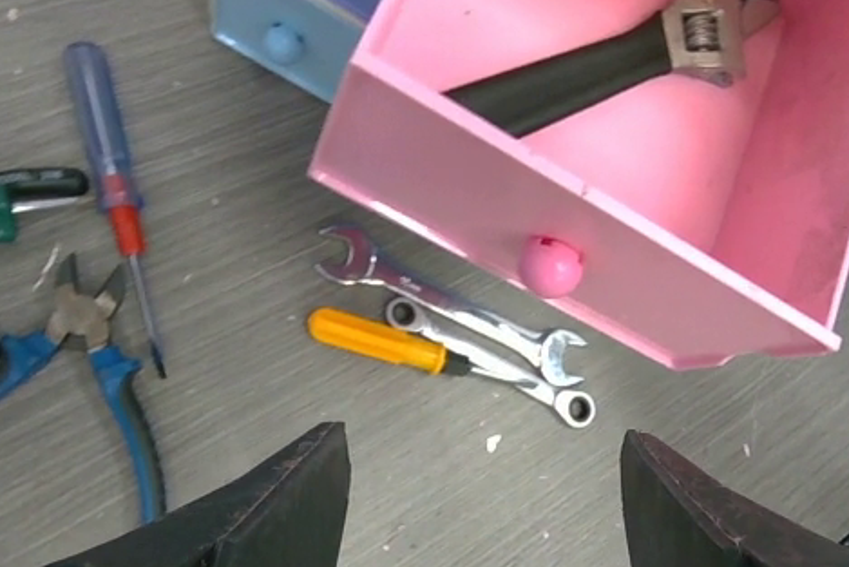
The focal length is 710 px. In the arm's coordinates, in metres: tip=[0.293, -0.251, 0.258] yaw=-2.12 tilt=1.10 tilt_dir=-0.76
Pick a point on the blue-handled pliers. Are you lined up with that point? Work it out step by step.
Blue-handled pliers: pixel (80, 321)
Going straight down, the gripper lands at: (307, 463)
Offset right in the picture ≈ -0.108 m
Offset up in the picture ≈ 0.061 m
Picture right, in the arm's axes = (cos(yaw), sin(yaw)) = (cos(-2.12), sin(-2.12)) = (-0.522, -0.853)
Picture up, in the arm's axes = (-sin(yaw), cos(yaw)) = (0.853, -0.522)
Move = offset right × picture right + offset up × picture up = -0.108 × (-0.522, -0.853) + 0.061 × (0.853, -0.522) = (0.108, 0.060) m
New position = tip + move = (0.293, -0.251) + (0.108, 0.060) = (0.401, -0.191) m
Distance to move = √(0.108² + 0.060²) = 0.124 m
Lined up (within 0.02 m)? 0.124 ≥ 0.02, so no
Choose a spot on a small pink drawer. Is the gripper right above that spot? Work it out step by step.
Small pink drawer: pixel (703, 207)
Going straight down, the gripper lands at: (307, 463)
Offset right in the picture ≈ 0.118 m
Offset up in the picture ≈ 0.095 m
Picture right, in the arm's axes = (cos(yaw), sin(yaw)) = (cos(-2.12), sin(-2.12)) = (-0.522, -0.853)
Picture up, in the arm's axes = (-sin(yaw), cos(yaw)) = (0.853, -0.522)
Move = offset right × picture right + offset up × picture up = 0.118 × (-0.522, -0.853) + 0.095 × (0.853, -0.522) = (0.019, -0.150) m
New position = tip + move = (0.293, -0.251) + (0.019, -0.150) = (0.312, -0.401) m
Distance to move = √(0.019² + (-0.150)²) = 0.151 m
Lined up (within 0.02 m)? 0.151 ≥ 0.02, so no
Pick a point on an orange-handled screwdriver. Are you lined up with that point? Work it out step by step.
Orange-handled screwdriver: pixel (337, 328)
Going straight down, the gripper lands at: (307, 463)
Offset right in the picture ≈ 0.009 m
Offset up in the picture ≈ 0.068 m
Picture right, in the arm's axes = (cos(yaw), sin(yaw)) = (cos(-2.12), sin(-2.12)) = (-0.522, -0.853)
Picture up, in the arm's axes = (-sin(yaw), cos(yaw)) = (0.853, -0.522)
Move = offset right × picture right + offset up × picture up = 0.009 × (-0.522, -0.853) + 0.068 × (0.853, -0.522) = (0.053, -0.043) m
New position = tip + move = (0.293, -0.251) + (0.053, -0.043) = (0.346, -0.294) m
Distance to move = √(0.053² + (-0.043)²) = 0.068 m
Lined up (within 0.02 m)? 0.068 ≥ 0.02, so no
